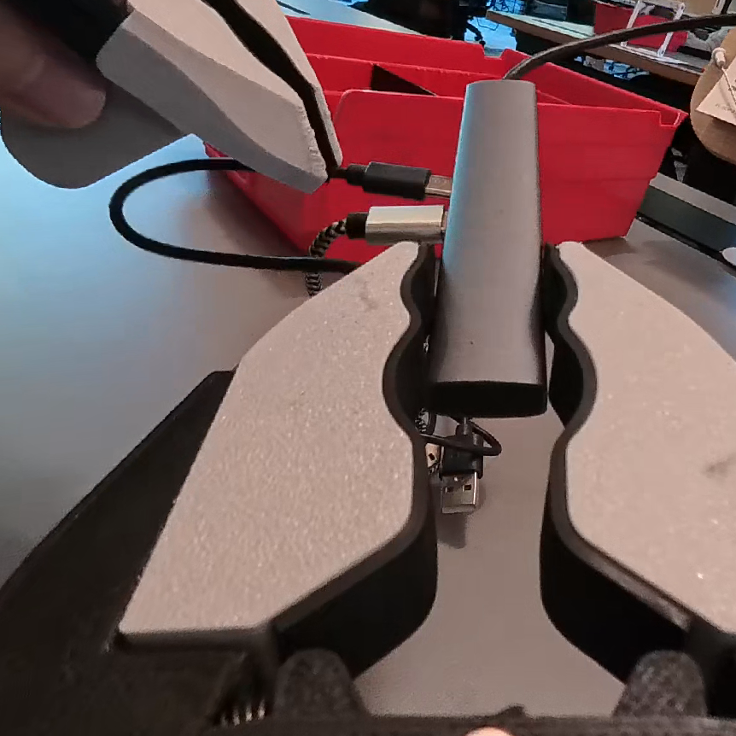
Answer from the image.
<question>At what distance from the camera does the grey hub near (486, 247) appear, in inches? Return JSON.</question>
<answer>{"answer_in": 5.4}</answer>
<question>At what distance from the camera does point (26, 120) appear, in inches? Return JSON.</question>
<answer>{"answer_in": 6.4}</answer>
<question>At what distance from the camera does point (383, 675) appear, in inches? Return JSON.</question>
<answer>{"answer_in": 7.6}</answer>
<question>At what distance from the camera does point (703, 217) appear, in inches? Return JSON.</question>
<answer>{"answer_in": 23.4}</answer>
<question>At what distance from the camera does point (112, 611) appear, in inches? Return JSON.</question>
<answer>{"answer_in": 2.9}</answer>
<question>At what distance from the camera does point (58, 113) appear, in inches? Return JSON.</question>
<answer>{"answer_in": 6.1}</answer>
